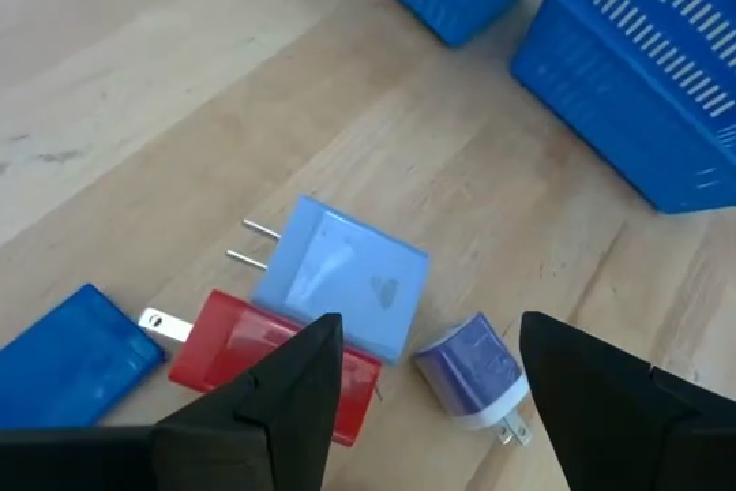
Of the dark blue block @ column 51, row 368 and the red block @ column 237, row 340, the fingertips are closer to the red block.
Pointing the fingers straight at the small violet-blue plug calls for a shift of 2 cm right and 4 cm down.
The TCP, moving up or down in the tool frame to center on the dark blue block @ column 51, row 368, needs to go 2 cm down.
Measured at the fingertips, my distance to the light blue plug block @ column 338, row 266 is 6 cm.
